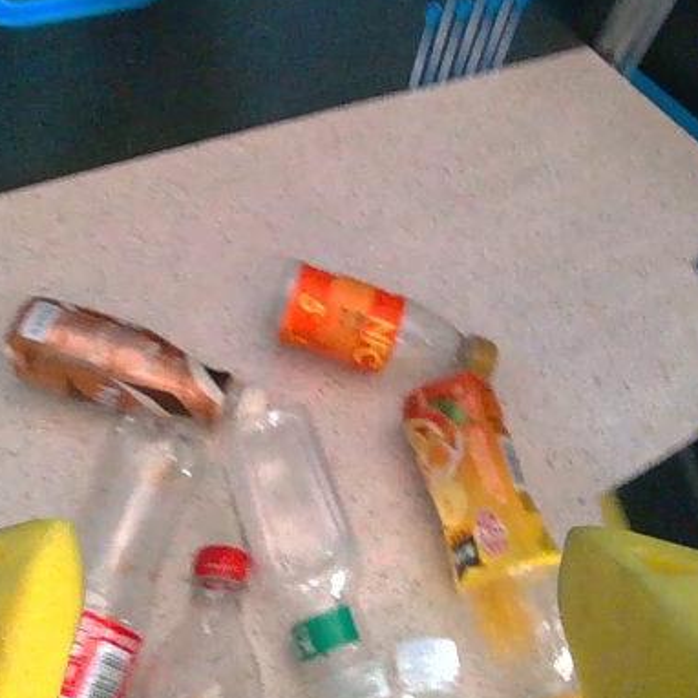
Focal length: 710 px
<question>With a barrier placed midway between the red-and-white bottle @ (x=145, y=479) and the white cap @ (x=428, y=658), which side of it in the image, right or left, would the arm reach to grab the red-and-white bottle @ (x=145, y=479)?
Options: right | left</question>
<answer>left</answer>
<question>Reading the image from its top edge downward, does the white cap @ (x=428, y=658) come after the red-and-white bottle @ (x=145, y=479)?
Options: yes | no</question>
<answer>yes</answer>
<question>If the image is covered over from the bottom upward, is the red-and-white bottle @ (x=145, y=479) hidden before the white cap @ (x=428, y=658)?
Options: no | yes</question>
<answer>no</answer>
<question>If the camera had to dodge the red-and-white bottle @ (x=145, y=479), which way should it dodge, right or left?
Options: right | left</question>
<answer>right</answer>
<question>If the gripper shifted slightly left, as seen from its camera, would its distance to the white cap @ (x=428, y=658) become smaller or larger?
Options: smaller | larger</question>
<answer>larger</answer>
